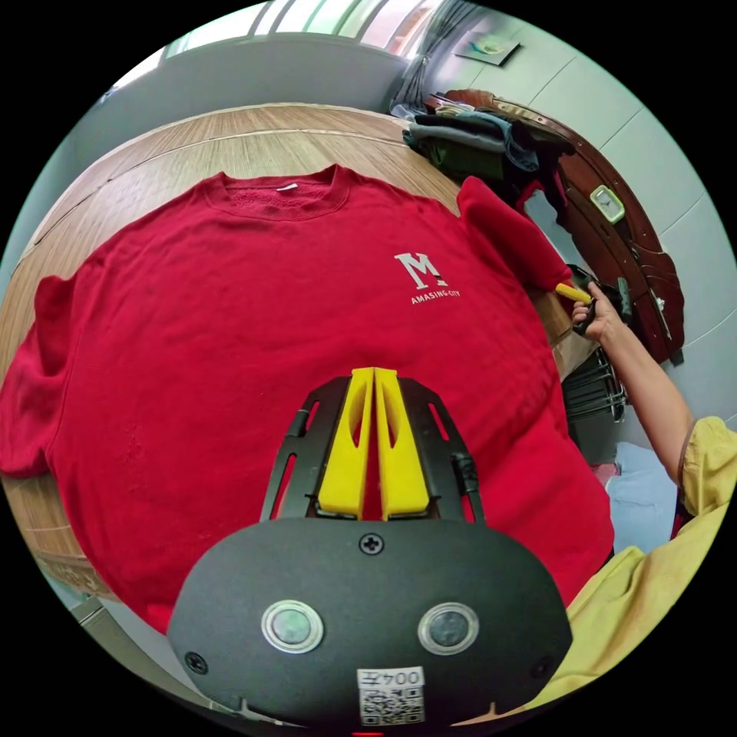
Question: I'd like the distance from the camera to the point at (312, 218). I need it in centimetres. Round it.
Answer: 22 cm

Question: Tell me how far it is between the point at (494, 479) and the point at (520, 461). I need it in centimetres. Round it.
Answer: 5 cm

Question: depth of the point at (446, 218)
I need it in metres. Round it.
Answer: 0.31 m

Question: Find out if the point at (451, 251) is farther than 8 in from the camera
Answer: yes

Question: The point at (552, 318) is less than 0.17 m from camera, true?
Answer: no

